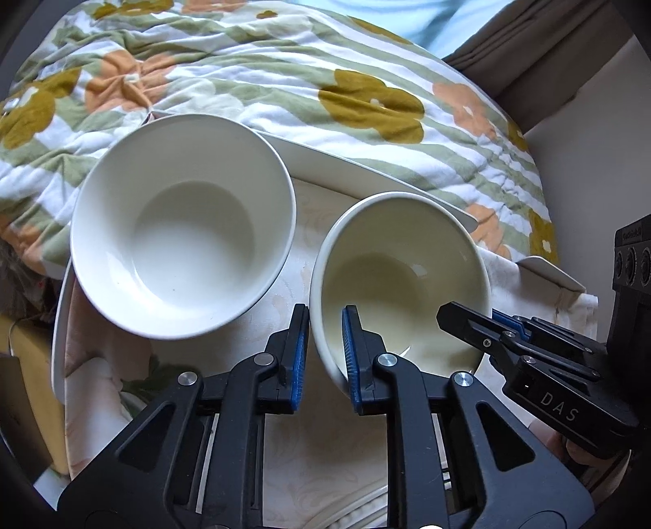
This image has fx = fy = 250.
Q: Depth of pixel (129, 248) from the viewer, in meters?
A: Maybe 0.112 m.
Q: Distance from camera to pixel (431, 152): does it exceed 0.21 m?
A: Yes.
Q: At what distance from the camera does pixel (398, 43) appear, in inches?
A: Roughly 24.4 in from the viewpoint.
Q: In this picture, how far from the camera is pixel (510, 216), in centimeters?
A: It's about 56.1 cm away.
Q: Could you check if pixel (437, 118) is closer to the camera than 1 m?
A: Yes.
